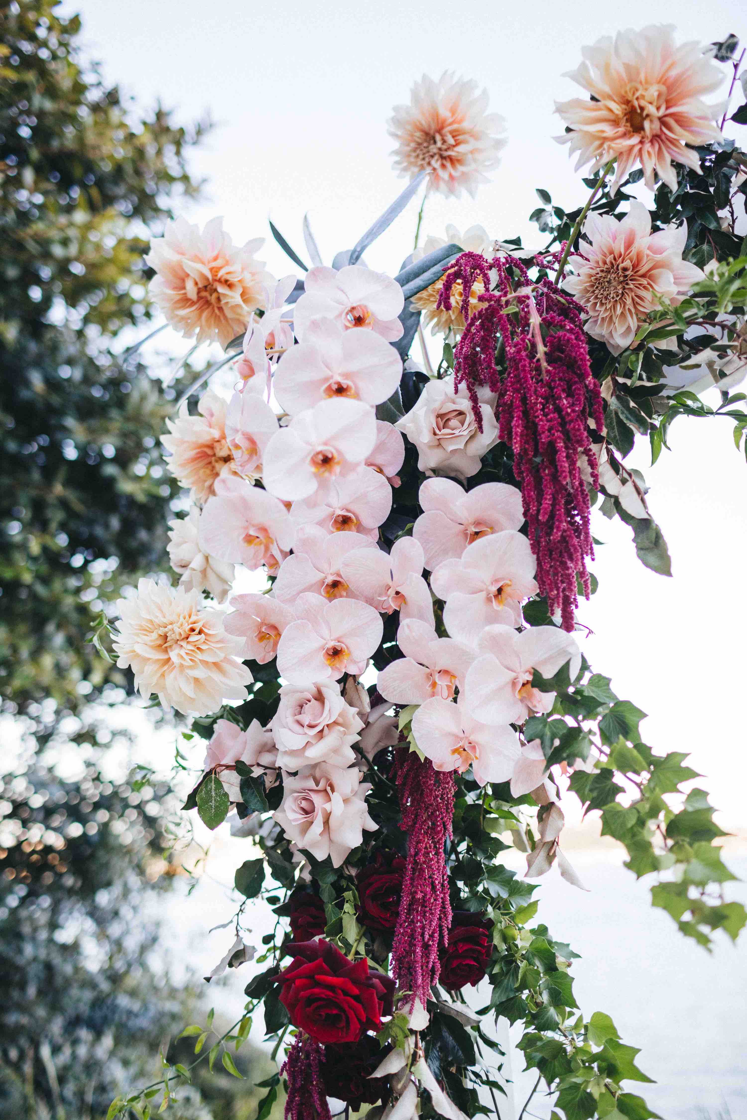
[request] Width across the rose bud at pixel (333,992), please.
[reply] 8.0 centimetres
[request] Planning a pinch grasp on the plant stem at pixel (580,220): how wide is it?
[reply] 0.5 centimetres
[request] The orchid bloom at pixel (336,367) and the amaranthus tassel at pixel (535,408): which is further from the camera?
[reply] the orchid bloom
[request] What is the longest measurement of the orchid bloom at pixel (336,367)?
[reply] 9.2 centimetres
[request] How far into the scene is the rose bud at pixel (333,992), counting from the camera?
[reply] 54.3 centimetres
